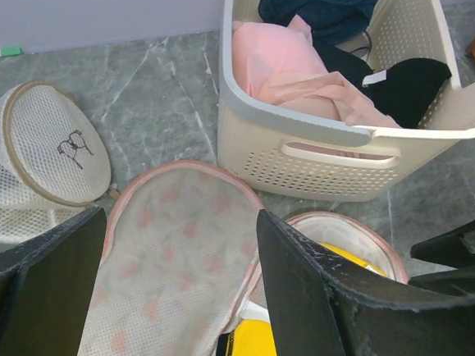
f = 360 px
The laundry basket at (271, 135) lies at roughly 35.4cm from the camera.
Looking down the gripper's axis, the fingertips are behind the beige round bag at (33, 174) by 15.0cm.
To line the gripper up with the beige round bag at (33, 174), it needs to move 16.4cm to the left.
In this image, the laundry basket at (271, 135) sits on the gripper's right.
